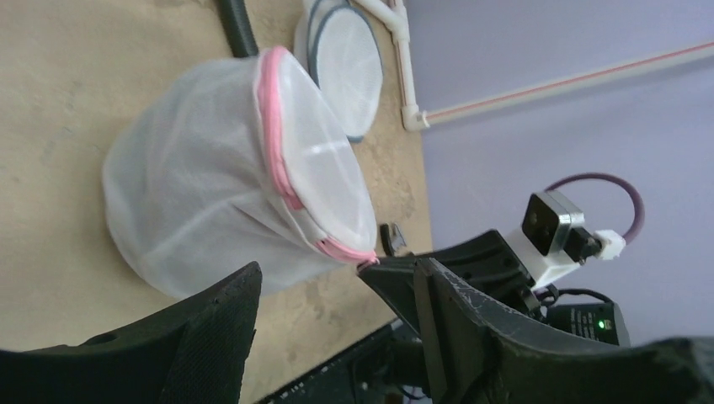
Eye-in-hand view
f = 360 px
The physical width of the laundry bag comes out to 17 centimetres.
